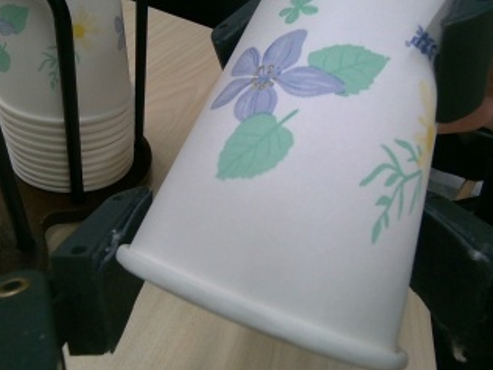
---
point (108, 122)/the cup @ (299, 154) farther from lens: point (108, 122)
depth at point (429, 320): 20.8 cm
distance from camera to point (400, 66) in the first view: 6.1 cm
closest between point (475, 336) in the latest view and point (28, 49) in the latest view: point (475, 336) in the latest view
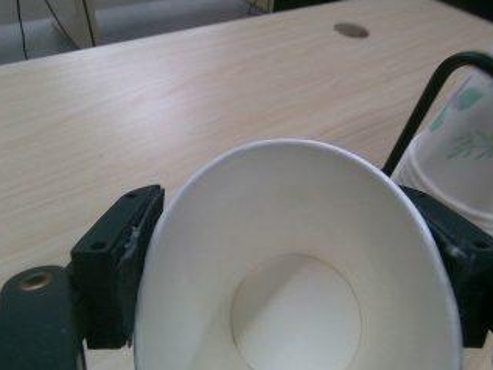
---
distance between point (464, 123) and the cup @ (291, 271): 11.9 cm
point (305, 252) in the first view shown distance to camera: 4.9 cm
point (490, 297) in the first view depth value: 5.9 cm
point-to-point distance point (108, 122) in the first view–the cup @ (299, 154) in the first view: 15.6 cm
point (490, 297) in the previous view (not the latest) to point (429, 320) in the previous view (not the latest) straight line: 17.7 cm
